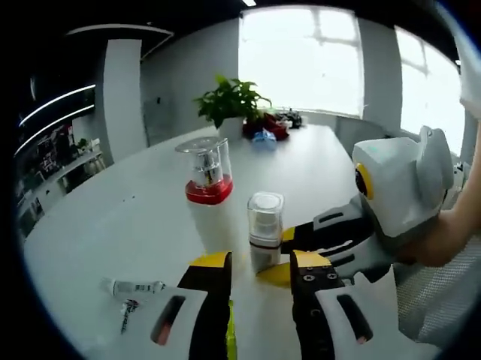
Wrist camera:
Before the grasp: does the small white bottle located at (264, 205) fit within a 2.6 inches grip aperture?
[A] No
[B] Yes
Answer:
B
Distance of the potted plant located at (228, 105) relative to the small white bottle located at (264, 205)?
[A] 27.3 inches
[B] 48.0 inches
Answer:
A
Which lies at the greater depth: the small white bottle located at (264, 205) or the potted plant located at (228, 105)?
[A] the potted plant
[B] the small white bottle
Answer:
A
